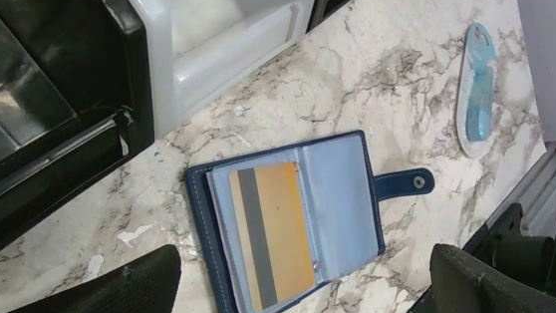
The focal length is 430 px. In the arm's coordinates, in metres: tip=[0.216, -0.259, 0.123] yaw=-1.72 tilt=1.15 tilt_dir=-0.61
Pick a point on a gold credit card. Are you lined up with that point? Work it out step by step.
Gold credit card: pixel (264, 186)
Going straight down, the gripper lands at: (159, 248)
Error right in the image: about 0.061 m
Error up in the image: about 0.037 m
Image right, in the arm's axes = (cos(yaw), sin(yaw)) = (cos(-1.72), sin(-1.72)) = (-0.149, -0.989)
Image up, in the arm's axes = (-sin(yaw), cos(yaw)) = (0.989, -0.149)
Move = error right * image right + error up * image up = 0.061 * (-0.149, -0.989) + 0.037 * (0.989, -0.149) = (0.028, -0.066) m
Target = tip + move = (0.216, -0.259) + (0.028, -0.066) = (0.244, -0.325) m
Distance to move = sqrt(0.028^2 + (-0.066)^2) = 0.072 m
Lined up (within 0.02 m)? 0.072 >= 0.02, so no
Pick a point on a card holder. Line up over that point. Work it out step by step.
Card holder: pixel (344, 191)
Going straight down, the gripper lands at: (159, 248)
Error right in the image: about 0.134 m
Error up in the image: about 0.038 m
Image right, in the arm's axes = (cos(yaw), sin(yaw)) = (cos(-1.72), sin(-1.72)) = (-0.149, -0.989)
Image up, in the arm's axes = (-sin(yaw), cos(yaw)) = (0.989, -0.149)
Move = error right * image right + error up * image up = 0.134 * (-0.149, -0.989) + 0.038 * (0.989, -0.149) = (0.018, -0.138) m
Target = tip + move = (0.216, -0.259) + (0.018, -0.138) = (0.234, -0.397) m
Distance to move = sqrt(0.018^2 + (-0.138)^2) = 0.139 m
Lined up before moving (within 0.02 m)? 0.139 >= 0.02, so no
